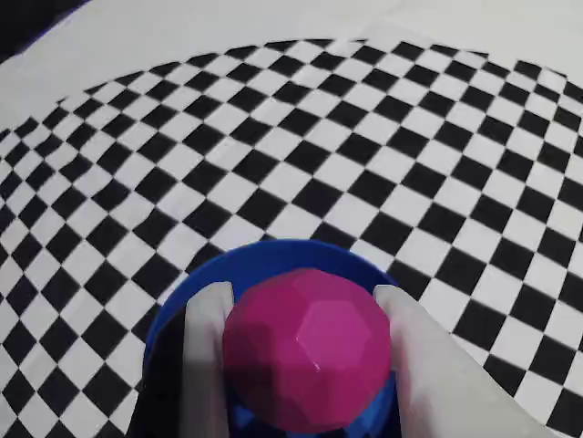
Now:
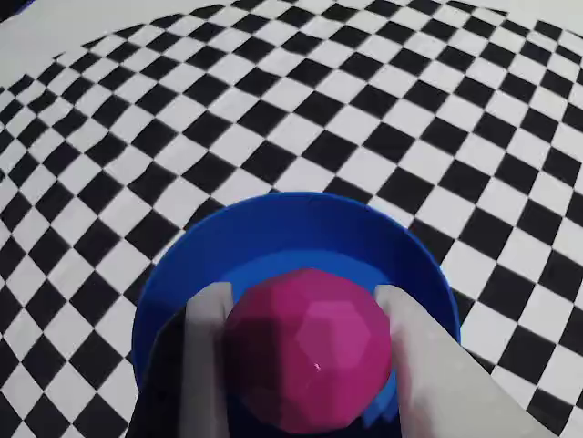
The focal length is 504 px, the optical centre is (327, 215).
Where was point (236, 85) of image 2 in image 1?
[231, 134]
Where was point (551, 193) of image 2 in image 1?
[524, 231]
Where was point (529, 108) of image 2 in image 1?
[506, 149]
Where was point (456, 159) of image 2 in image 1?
[434, 202]
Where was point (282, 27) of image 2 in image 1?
[274, 77]
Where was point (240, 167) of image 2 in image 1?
[236, 213]
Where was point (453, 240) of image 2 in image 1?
[429, 278]
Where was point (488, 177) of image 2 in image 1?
[464, 218]
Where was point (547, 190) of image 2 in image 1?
[520, 227]
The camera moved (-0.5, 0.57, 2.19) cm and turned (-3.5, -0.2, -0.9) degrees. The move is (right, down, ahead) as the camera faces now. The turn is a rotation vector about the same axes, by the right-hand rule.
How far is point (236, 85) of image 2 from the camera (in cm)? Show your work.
Match in image 1: (231, 134)
Lens distortion: too large to triangulate
Estimated depth ≈ 26.6 cm
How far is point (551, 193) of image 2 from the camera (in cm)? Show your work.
Match in image 1: (524, 231)
Lens distortion: too large to triangulate
Estimated depth ≈ 22.0 cm
